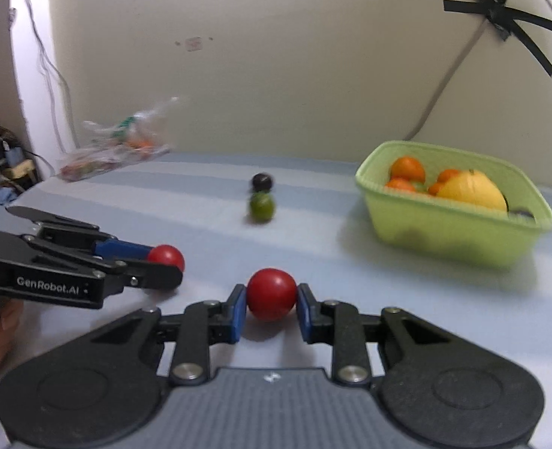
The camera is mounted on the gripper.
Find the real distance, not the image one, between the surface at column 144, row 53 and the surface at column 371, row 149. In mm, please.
479 millimeters.
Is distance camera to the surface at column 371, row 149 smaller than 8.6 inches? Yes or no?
No.
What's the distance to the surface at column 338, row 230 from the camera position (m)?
0.238 meters.
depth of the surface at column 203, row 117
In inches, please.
18.9 inches.
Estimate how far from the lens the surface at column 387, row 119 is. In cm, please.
36.0 centimeters.
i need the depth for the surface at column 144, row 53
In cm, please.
44.4 centimeters.
